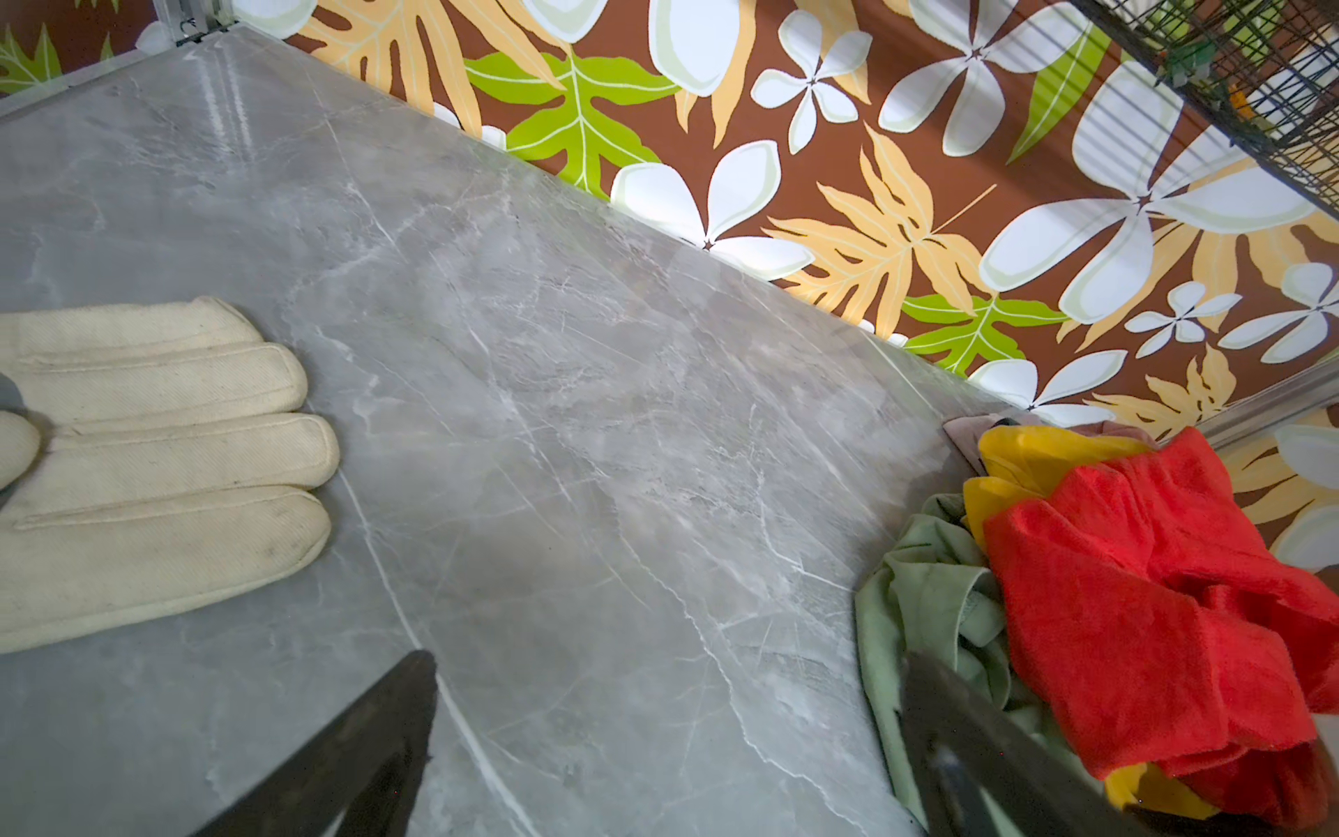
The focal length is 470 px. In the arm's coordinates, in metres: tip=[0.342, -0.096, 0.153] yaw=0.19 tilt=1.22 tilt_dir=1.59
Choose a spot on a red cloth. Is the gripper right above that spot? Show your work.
Red cloth: at (1174, 640)
Going straight down, the gripper lands at: (516, 771)
Error right in the image ≈ 0.267 m
Error up in the image ≈ 0.041 m
Image right, in the arm's axes = (cos(yaw), sin(yaw)) = (cos(0.19), sin(0.19)) = (0.982, 0.189)
Image up, in the arm's axes = (-sin(yaw), cos(yaw)) = (-0.189, 0.982)
Move = error right · image right + error up · image up = 0.267 · (0.982, 0.189) + 0.041 · (-0.189, 0.982) = (0.254, 0.091) m
New position = tip + move = (0.342, -0.096) + (0.254, 0.091) = (0.596, -0.005) m
Distance to move = √(0.254² + 0.091²) = 0.270 m
Lined up (within 0.02 m)? 0.270 ≥ 0.02, so no
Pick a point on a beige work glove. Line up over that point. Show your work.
Beige work glove: at (160, 513)
Going straight down, the gripper lands at: (516, 771)
Error right in the image ≈ -0.151 m
Error up in the image ≈ 0.070 m
Image right, in the arm's axes = (cos(yaw), sin(yaw)) = (cos(0.19), sin(0.19)) = (0.982, 0.189)
Image up, in the arm's axes = (-sin(yaw), cos(yaw)) = (-0.189, 0.982)
Move = error right · image right + error up · image up = -0.151 · (0.982, 0.189) + 0.070 · (-0.189, 0.982) = (-0.162, 0.040) m
New position = tip + move = (0.342, -0.096) + (-0.162, 0.040) = (0.180, -0.056) m
Distance to move = √((-0.162)² + 0.040²) = 0.167 m
Already lined up (within 0.02 m)? 0.167 ≥ 0.02, so no
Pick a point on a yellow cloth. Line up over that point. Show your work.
Yellow cloth: at (1029, 457)
Going straight down, the gripper lands at: (516, 771)
Error right in the image ≈ 0.375 m
Error up in the image ≈ 0.206 m
Image right, in the arm's axes = (cos(yaw), sin(yaw)) = (cos(0.19), sin(0.19)) = (0.982, 0.189)
Image up, in the arm's axes = (-sin(yaw), cos(yaw)) = (-0.189, 0.982)
Move = error right · image right + error up · image up = 0.375 · (0.982, 0.189) + 0.206 · (-0.189, 0.982) = (0.329, 0.273) m
New position = tip + move = (0.342, -0.096) + (0.329, 0.273) = (0.671, 0.177) m
Distance to move = √(0.329² + 0.273²) = 0.428 m
Already lined up (within 0.02 m)? 0.428 ≥ 0.02, so no
